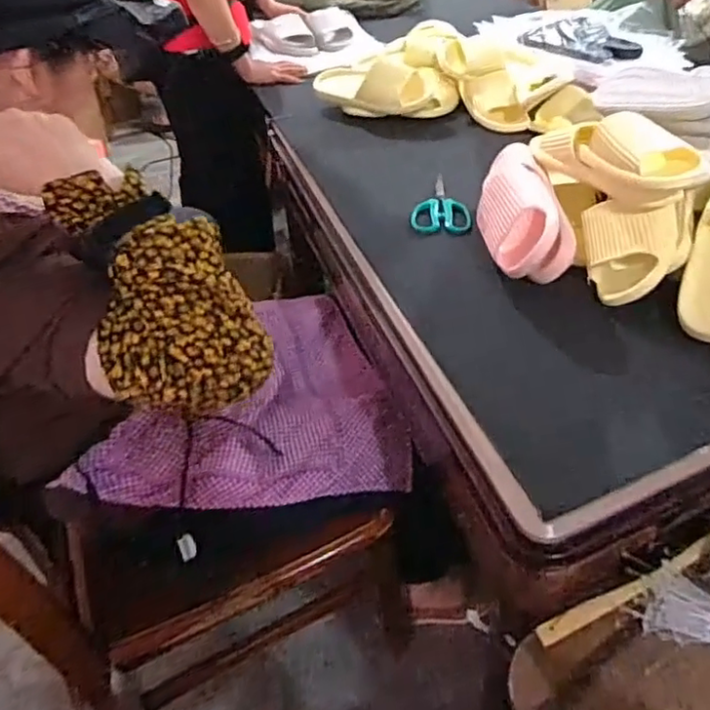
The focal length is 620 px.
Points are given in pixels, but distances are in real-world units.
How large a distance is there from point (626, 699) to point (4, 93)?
752 mm

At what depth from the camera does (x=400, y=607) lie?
1257 mm

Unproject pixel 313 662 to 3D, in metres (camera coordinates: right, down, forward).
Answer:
(-0.056, 0.502, 1.244)

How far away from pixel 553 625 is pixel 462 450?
159 mm

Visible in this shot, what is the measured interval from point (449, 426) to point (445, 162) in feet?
1.637

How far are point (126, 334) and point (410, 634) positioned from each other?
907 millimetres

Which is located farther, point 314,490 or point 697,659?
point 314,490

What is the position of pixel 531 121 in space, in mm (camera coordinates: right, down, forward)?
(334, -446, 1077)

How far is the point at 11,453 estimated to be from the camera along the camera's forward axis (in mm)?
732

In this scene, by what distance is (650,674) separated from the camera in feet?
1.810

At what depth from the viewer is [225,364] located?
0.558m

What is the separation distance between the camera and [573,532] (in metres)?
0.557

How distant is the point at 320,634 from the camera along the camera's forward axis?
4.095 ft

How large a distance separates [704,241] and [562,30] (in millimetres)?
856

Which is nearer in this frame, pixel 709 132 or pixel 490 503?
pixel 490 503

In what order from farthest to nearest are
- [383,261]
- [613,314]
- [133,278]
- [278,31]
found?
[278,31], [383,261], [613,314], [133,278]

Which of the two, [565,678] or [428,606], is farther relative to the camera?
[428,606]

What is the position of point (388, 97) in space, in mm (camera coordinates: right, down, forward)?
(60, -478, 1062)

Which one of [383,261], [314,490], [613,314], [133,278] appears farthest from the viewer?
[314,490]

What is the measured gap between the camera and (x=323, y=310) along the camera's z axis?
1.099 meters

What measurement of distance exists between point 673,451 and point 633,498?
0.216 feet

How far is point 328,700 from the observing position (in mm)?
1235

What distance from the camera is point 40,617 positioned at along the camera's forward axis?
0.789 m
